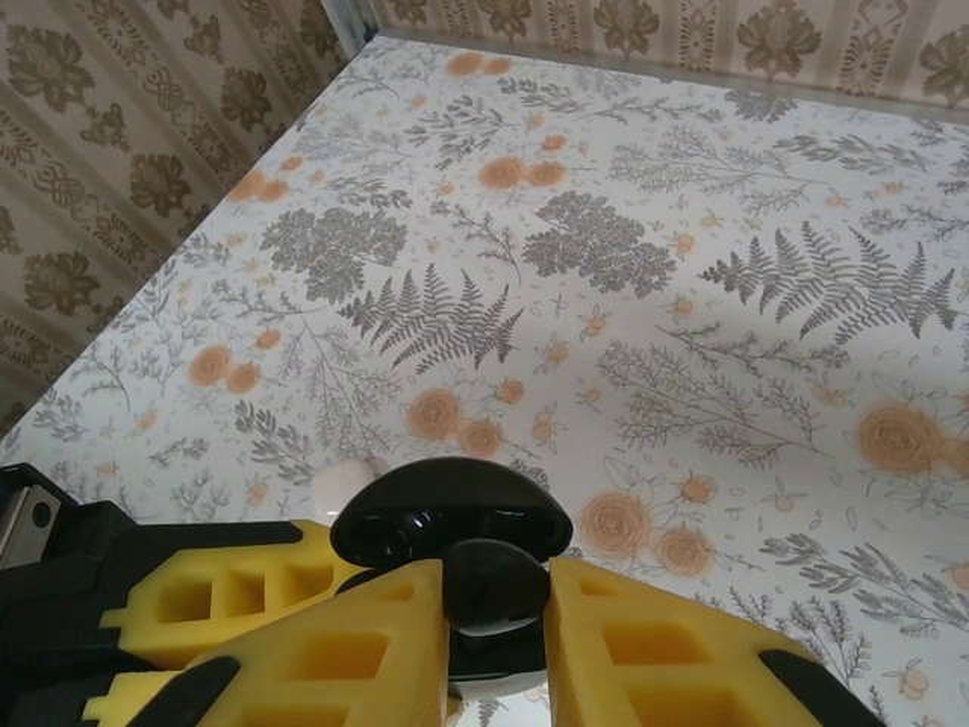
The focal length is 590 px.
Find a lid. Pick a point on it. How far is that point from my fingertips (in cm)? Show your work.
Where the fingertips would meet: at (496, 588), depth ~ 9.3 cm
Lid: at (429, 506), depth ~ 11.0 cm
Ahead = object depth - fingertip depth = 11.0 - 9.3 = 1.7 cm
Right of the fingertips ~ -1.2 cm
Down from the fingertips ~ -0.9 cm
Distance = sqrt(ahead**2 + right**2 + down**2) = sqrt(1.7**2 + (-1.2)**2 + (-0.9)**2) = 2.3 cm
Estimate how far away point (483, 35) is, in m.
0.677
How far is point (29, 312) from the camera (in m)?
0.571
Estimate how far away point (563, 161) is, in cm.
52.3
